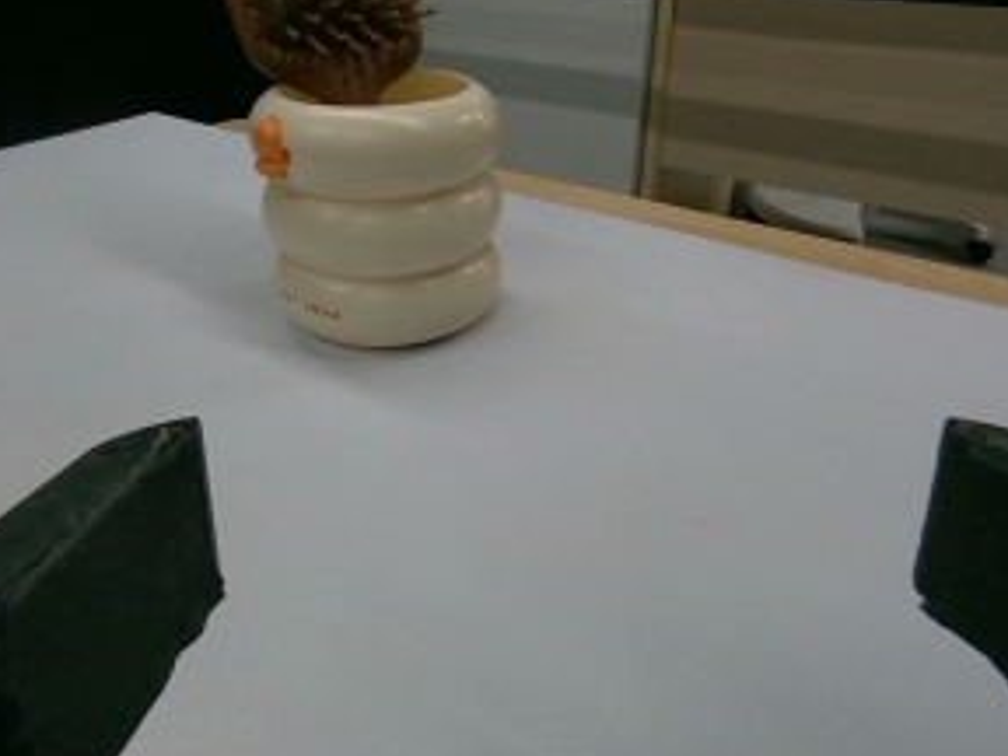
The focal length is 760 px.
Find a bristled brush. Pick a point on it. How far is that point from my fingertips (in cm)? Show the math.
Where the fingertips would meet: at (555, 443), depth ≈ 11.2 cm
Bristled brush: at (330, 29), depth ≈ 29.6 cm
Forward = object depth − fingertip depth = 29.6 − 11.2 = 18.4 cm
Right of the fingertips ≈ -7.3 cm
Down from the fingertips ≈ -15.0 cm
Distance = √(forward² + right² + down²) = √(18.4² + (-7.3)² + (-15.0)²) = 24.8 cm
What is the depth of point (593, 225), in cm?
44.9
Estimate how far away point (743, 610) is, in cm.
21.0
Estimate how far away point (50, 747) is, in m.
0.061
